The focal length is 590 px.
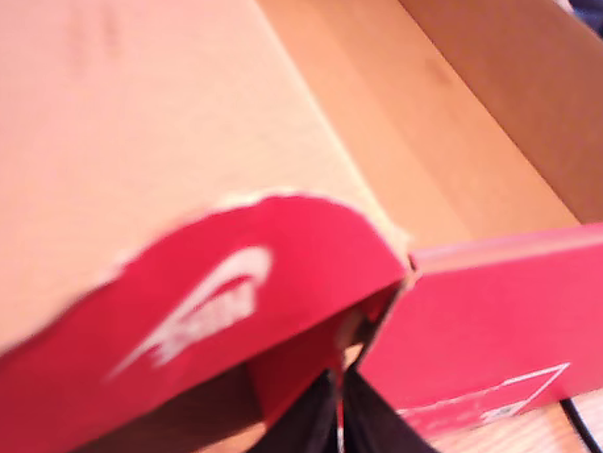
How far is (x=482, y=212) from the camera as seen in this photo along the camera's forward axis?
31.3 centimetres

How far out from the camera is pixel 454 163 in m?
0.34

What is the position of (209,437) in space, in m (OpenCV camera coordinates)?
(-0.030, 0.070, 0.196)

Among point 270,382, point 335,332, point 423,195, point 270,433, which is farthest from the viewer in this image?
point 423,195

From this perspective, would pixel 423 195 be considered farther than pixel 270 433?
Yes

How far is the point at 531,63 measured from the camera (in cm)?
34.4

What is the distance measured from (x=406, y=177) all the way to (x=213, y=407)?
170mm

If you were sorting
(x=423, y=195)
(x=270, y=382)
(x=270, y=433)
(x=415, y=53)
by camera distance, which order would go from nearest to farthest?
(x=270, y=433) → (x=270, y=382) → (x=423, y=195) → (x=415, y=53)

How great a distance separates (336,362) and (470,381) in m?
0.06

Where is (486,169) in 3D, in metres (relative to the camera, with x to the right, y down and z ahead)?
(0.107, -0.033, 0.342)

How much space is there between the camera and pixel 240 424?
0.20 metres

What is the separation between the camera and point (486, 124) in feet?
1.24

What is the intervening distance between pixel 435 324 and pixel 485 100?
29.3cm

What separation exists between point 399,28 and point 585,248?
1.125 feet

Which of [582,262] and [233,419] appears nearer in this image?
[582,262]

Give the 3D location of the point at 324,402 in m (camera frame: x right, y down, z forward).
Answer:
(0.004, 0.033, 0.110)

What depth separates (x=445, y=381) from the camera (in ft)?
0.54

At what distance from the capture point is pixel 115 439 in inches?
7.41

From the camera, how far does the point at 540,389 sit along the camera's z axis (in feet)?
0.69

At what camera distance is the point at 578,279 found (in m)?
0.14

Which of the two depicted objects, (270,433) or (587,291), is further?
(587,291)

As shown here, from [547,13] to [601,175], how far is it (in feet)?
0.31

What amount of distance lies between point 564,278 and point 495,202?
0.19 metres
